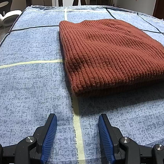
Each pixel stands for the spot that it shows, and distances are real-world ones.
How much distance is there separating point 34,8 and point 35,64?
34.9 cm

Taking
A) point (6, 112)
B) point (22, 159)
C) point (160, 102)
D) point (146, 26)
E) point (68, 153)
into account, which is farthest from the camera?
point (146, 26)

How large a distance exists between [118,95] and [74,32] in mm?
122

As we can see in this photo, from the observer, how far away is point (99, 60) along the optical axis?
139 millimetres

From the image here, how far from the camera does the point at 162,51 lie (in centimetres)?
16.1

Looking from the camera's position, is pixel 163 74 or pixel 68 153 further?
pixel 163 74

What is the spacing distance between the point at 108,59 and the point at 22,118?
0.121 metres

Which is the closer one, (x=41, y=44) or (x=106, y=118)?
(x=106, y=118)

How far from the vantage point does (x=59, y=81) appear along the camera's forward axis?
0.158 metres

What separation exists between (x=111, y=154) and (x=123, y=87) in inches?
3.57

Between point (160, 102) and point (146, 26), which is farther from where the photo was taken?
point (146, 26)

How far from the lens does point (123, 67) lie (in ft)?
0.437

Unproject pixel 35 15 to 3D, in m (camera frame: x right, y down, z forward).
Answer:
(-0.160, -0.236, 0.350)

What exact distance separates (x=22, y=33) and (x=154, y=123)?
32.6 centimetres

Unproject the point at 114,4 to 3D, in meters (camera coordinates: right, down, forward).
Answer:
(0.995, -2.295, 2.921)

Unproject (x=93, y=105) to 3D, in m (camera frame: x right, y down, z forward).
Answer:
(0.013, 0.028, 0.137)

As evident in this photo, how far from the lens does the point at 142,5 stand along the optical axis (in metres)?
1.922

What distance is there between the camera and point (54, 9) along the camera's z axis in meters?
0.404

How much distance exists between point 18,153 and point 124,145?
0.071m

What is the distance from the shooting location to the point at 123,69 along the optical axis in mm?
132

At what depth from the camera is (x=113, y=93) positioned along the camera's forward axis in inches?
5.73

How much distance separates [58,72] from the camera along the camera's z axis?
16.9cm

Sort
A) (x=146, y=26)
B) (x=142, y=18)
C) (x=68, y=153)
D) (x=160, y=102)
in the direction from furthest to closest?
(x=142, y=18) → (x=146, y=26) → (x=160, y=102) → (x=68, y=153)
